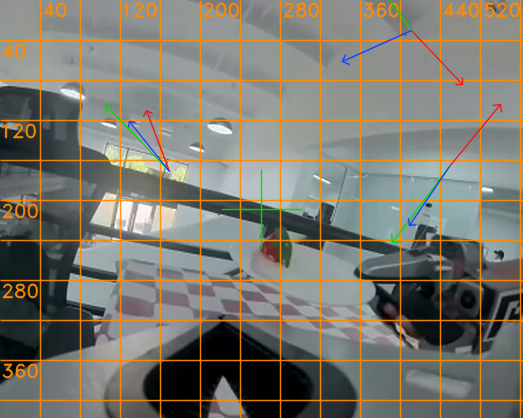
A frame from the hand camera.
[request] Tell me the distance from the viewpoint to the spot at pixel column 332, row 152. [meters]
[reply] Approximately 4.13 m.
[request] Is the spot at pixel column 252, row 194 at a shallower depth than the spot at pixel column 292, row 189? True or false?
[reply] False.
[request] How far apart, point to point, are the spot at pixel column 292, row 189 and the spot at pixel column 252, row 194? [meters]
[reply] Approximately 1.37 m.
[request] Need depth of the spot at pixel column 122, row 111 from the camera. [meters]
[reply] Approximately 4.63 m.
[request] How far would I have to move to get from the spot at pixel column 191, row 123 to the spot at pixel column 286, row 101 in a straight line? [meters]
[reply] Approximately 2.78 m.
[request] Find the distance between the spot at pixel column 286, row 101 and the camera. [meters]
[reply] Approximately 4.40 m.
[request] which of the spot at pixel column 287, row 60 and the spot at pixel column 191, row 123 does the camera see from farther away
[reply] The spot at pixel column 191, row 123.
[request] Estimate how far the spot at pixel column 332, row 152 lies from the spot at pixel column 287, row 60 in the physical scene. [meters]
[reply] Approximately 1.93 m.
